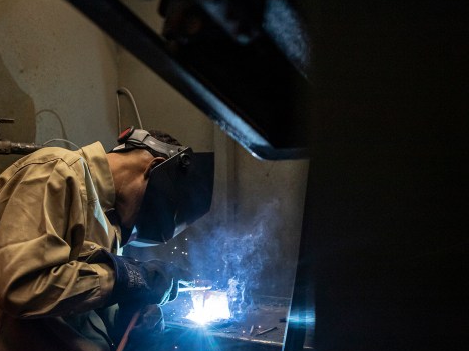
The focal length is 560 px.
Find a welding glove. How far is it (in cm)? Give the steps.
Location: (144, 281)
Edges: (115, 279), (177, 285)
Apparent size = √((177 - 115)² + (285 - 279)²) = 62 px
Real size ≈ 16.3 cm
Depth = focal length × real size / apparent size = 560 × 16.3 / 62 = 147.2 cm
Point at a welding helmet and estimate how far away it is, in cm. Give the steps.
Location: (168, 189)
Edges: (165, 143), (171, 238)
Apparent size = √((171 - 165)² + (238 - 143)²) = 95 px
Real size ≈ 28.2 cm
Depth = focal length × real size / apparent size = 560 × 28.2 / 95 = 166.2 cm
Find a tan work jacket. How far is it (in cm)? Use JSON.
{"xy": [48, 288], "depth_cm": 121.9}
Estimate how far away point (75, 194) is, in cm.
130.1
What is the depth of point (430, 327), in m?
0.584
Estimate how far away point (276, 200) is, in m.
2.276
